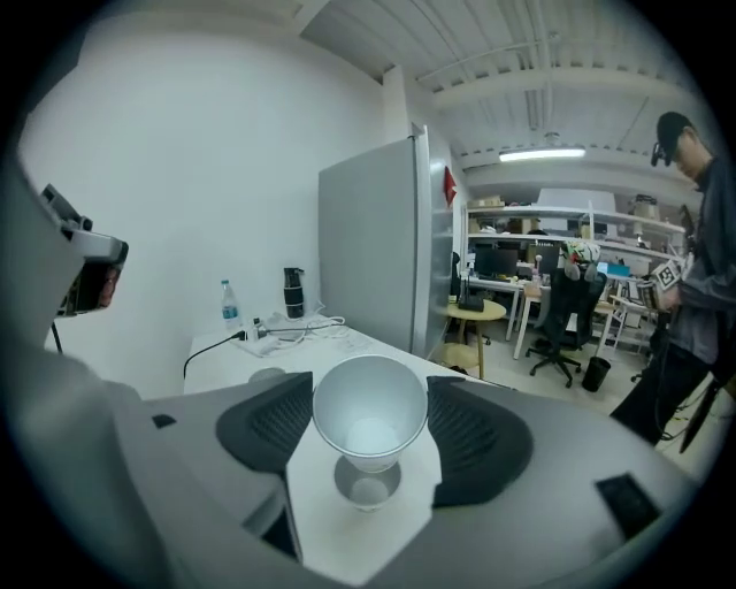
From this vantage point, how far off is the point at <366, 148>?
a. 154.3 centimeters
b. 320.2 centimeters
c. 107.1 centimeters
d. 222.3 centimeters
c
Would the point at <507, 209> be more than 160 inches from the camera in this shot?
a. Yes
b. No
b
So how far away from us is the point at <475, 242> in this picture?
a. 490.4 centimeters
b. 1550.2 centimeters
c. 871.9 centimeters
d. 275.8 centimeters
d
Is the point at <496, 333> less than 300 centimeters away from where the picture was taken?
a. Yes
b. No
a
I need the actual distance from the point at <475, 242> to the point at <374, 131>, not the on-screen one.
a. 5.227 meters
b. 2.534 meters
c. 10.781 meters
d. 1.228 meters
b
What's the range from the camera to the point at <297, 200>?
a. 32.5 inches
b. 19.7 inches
a
